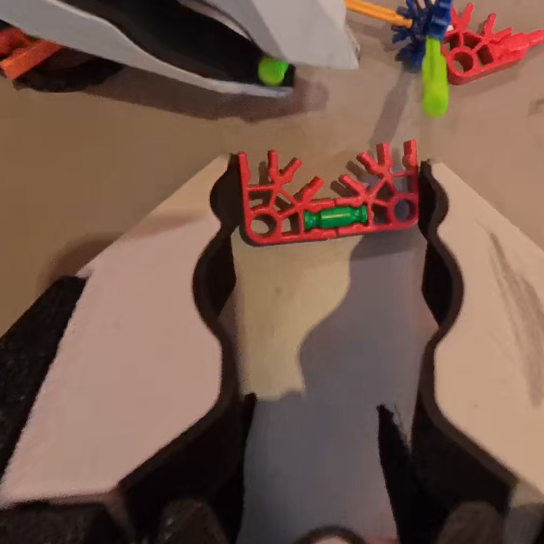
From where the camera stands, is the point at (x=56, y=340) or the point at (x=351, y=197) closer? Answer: the point at (x=56, y=340)
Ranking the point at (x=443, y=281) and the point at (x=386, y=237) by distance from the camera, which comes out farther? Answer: the point at (x=386, y=237)
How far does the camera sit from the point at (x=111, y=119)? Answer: approx. 6.1 inches
